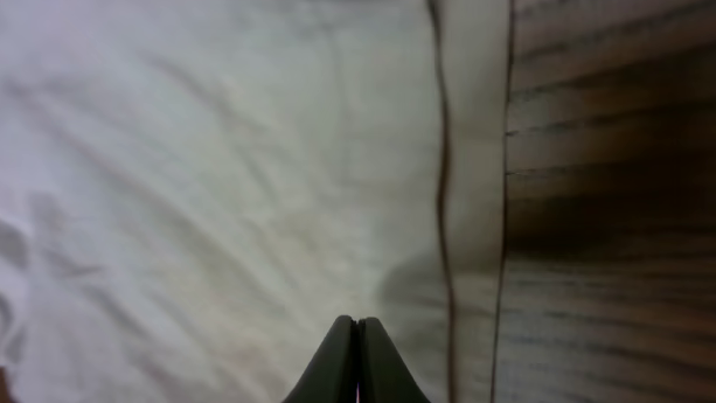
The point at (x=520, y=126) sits 9.4 cm from the camera.
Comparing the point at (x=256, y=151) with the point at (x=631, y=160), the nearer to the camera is the point at (x=631, y=160).
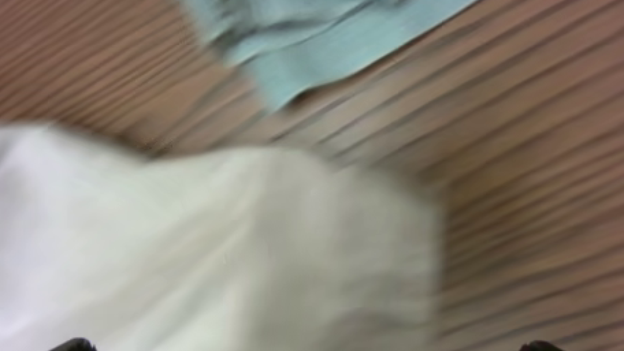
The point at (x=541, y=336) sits 17.0 cm from the camera.
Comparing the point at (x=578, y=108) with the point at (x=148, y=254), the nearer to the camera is the point at (x=578, y=108).
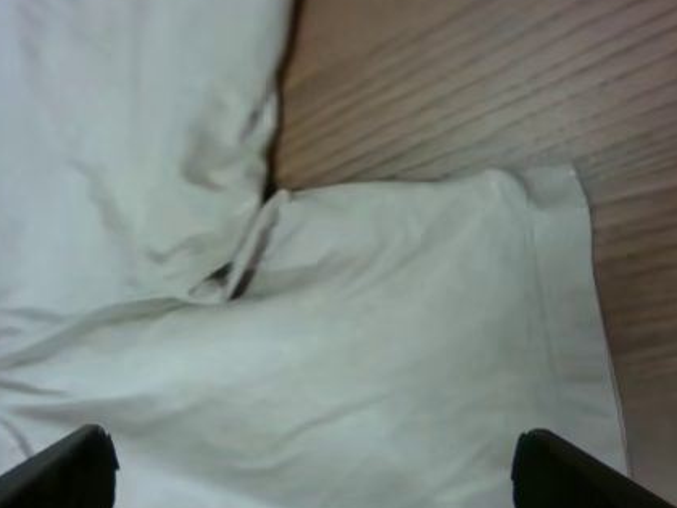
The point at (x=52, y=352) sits 42.2 cm from the camera.
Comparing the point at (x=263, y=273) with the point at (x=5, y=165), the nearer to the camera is the point at (x=263, y=273).
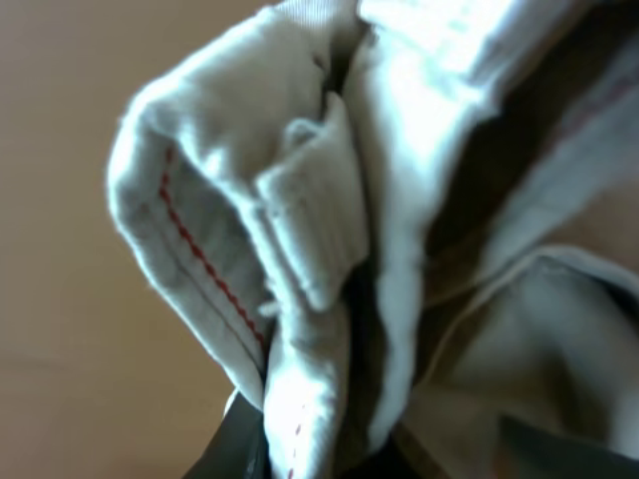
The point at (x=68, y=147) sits 25.6 cm from the camera.
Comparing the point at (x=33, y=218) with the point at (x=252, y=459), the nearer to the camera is the point at (x=252, y=459).
